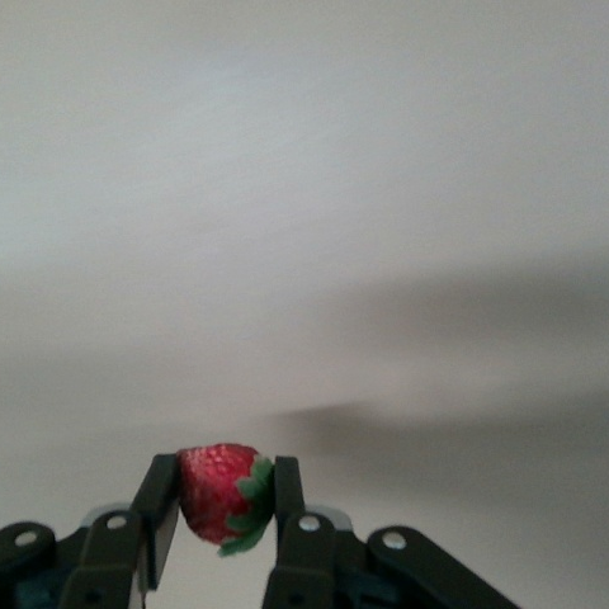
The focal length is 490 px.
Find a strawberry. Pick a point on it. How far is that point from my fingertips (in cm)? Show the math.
Where the fingertips would meet: at (228, 485), depth ≈ 16.4 cm
Strawberry: at (221, 490), depth ≈ 13.6 cm
Ahead = object depth - fingertip depth = 13.6 - 16.4 = -2.8 cm
Right of the fingertips ≈ 0.0 cm
Down from the fingertips ≈ -0.9 cm
Total distance = √(ahead² + right² + down²) = √((-2.8)² + 0.0² + (-0.9)²) = 2.9 cm
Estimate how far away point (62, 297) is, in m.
0.247
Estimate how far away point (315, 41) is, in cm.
19.5
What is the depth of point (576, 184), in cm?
17.7
